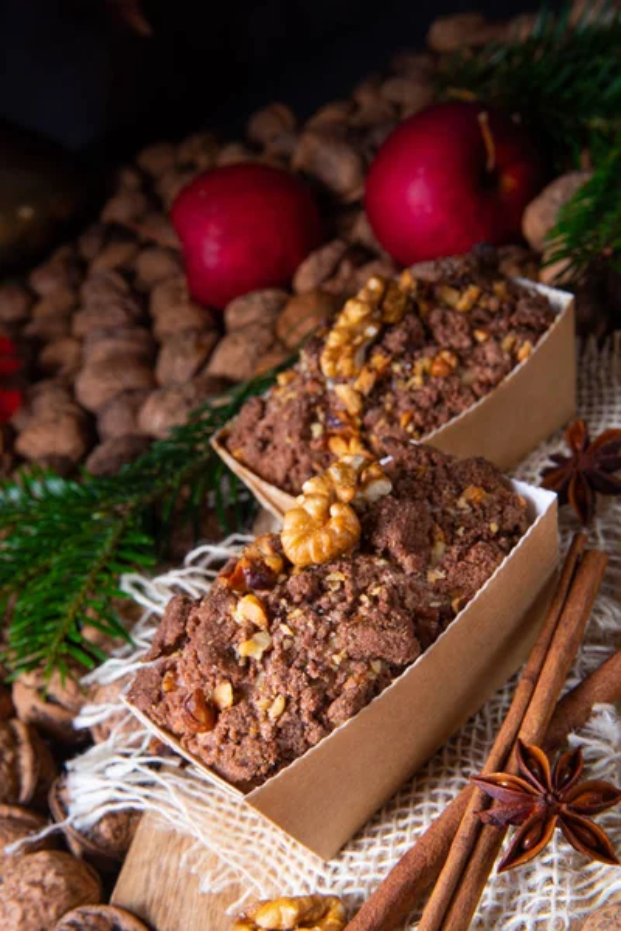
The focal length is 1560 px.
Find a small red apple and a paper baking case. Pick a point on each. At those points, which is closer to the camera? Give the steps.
Small red apple: at (451, 182), depth ≈ 53.7 cm
Paper baking case: at (413, 702), depth ≈ 37.7 cm
Depths: 37.7 < 53.7
Closer to the camera: paper baking case
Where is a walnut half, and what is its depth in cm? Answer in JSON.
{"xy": [331, 511], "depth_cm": 38.6}
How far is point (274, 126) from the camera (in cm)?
66.6
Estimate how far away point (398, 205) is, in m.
0.546
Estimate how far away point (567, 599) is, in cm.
40.9
